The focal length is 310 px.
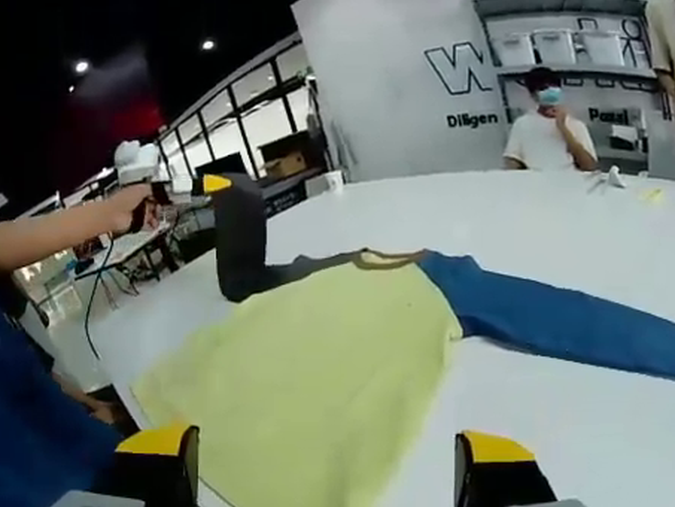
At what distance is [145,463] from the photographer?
63mm

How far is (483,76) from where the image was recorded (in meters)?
2.068

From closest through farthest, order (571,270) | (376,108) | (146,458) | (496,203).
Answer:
(146,458) < (571,270) < (496,203) < (376,108)

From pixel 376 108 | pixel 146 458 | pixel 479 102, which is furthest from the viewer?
pixel 376 108

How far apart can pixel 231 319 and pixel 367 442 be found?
276 millimetres

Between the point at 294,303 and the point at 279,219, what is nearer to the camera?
the point at 294,303

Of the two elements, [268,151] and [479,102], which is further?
[268,151]

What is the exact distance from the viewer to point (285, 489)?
0.191m

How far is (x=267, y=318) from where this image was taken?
1.349ft

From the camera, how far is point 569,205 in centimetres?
57.6

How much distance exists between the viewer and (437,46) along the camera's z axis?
210.5 cm

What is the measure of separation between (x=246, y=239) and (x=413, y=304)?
0.956 ft

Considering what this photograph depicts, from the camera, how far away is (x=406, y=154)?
2.734 m

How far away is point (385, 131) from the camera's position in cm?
272.8

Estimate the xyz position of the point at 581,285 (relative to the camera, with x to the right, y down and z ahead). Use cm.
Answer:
(33.7, 3.3, 33.6)

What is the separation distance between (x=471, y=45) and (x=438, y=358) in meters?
2.662

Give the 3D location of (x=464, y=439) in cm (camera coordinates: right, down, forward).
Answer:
(4.6, 6.3, 8.9)

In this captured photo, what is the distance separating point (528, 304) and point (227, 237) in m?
0.457

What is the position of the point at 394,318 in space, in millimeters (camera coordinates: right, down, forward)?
(67, 76, 362)

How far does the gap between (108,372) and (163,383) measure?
137mm

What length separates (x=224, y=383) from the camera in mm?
311

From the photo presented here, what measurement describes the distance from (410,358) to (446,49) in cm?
266.9

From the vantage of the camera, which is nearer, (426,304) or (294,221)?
(426,304)
